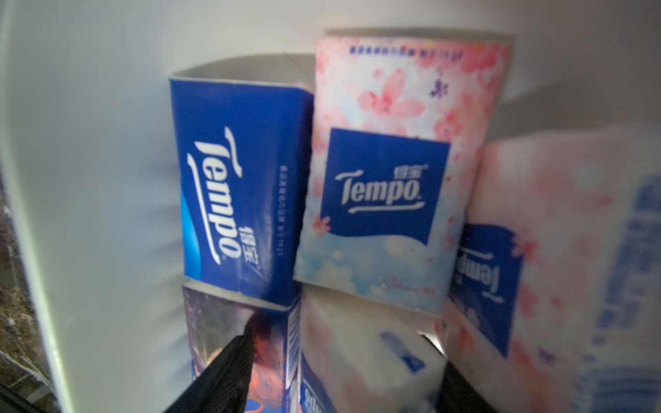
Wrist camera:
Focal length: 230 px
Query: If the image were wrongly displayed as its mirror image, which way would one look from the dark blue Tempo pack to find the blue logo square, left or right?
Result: left
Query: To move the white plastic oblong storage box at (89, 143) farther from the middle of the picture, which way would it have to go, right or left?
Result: left
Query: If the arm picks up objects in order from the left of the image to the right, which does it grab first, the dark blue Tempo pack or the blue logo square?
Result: the dark blue Tempo pack
